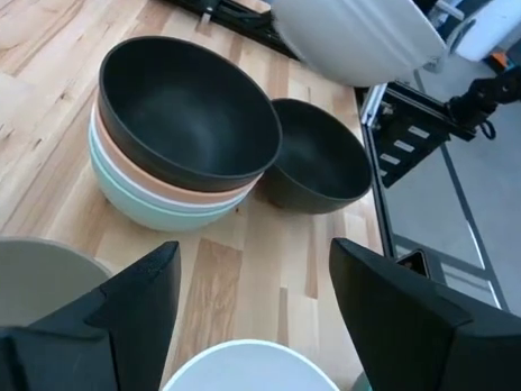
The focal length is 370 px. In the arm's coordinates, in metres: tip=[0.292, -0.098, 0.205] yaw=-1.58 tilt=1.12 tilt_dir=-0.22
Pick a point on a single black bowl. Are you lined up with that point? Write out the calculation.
Single black bowl: at (317, 155)
Spot straight below the gripper: below the image
Error right in the image ≈ 0.196 m
Error up in the image ≈ 0.292 m
Image right, in the arm's axes = (cos(yaw), sin(yaw)) = (cos(-1.58), sin(-1.58)) = (-0.009, -1.000)
Image up, in the arm's axes = (-sin(yaw), cos(yaw)) = (1.000, -0.009)
Move = error right · image right + error up · image up = 0.196 · (-0.009, -1.000) + 0.292 · (1.000, -0.009) = (0.290, -0.199) m
Goal = tip + move = (0.292, -0.098) + (0.290, -0.199) = (0.582, -0.297) m
Length of the move = √(0.290² + (-0.199)²) = 0.352 m
Lined up (within 0.02 m)? 0.352 ≥ 0.02, so no
